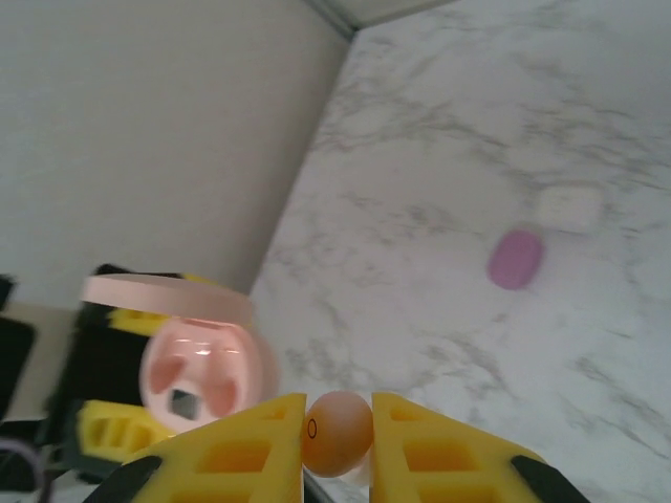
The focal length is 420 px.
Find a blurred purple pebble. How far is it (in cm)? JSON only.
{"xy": [516, 259], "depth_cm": 39.9}
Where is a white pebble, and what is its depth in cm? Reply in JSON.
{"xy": [568, 205], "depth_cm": 39.0}
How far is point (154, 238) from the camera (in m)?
0.697
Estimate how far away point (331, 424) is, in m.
0.083
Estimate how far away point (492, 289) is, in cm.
43.4
